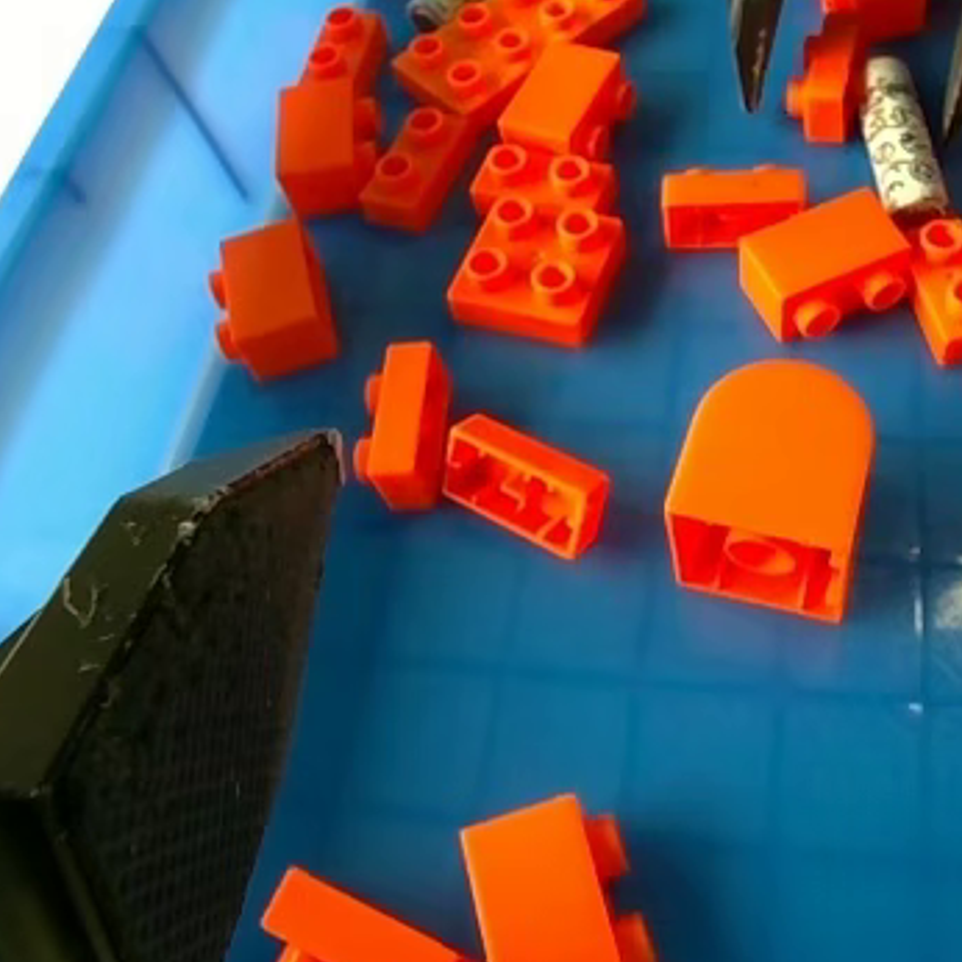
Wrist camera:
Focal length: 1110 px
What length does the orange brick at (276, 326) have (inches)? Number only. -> 1.2
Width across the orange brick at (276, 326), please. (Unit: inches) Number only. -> 0.8
